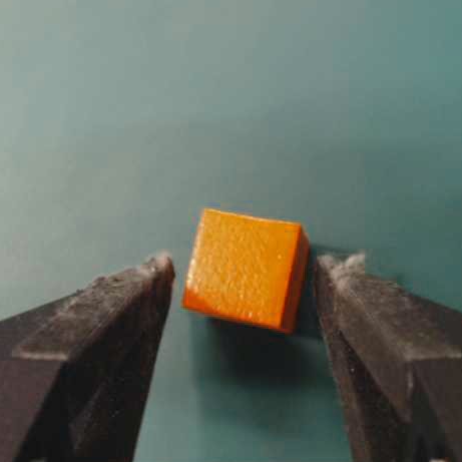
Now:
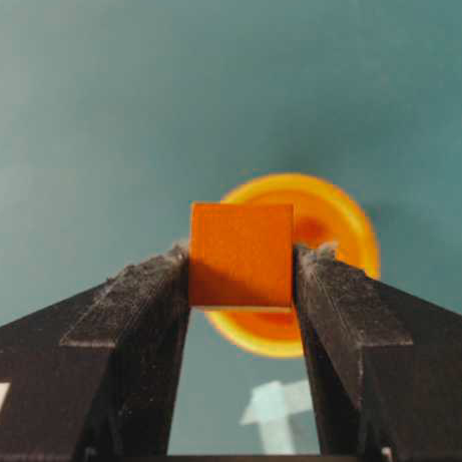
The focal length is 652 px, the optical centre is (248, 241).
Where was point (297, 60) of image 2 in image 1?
out of view
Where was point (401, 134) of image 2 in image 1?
out of view
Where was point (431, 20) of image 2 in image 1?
out of view
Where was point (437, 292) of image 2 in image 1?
out of view
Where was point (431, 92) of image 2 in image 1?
out of view
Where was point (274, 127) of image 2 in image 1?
out of view
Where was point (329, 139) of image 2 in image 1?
out of view
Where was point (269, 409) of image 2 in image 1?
out of view
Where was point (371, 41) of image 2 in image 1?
out of view
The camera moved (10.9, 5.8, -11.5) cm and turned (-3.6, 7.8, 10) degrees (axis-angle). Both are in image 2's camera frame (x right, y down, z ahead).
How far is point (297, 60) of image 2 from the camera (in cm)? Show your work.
Same point in image 1: out of view, so can't triangulate
Depth by eye ≈ 27.4 cm
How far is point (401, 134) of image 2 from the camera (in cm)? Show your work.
Same point in image 1: out of view, so can't triangulate
Depth by eye ≈ 27.1 cm
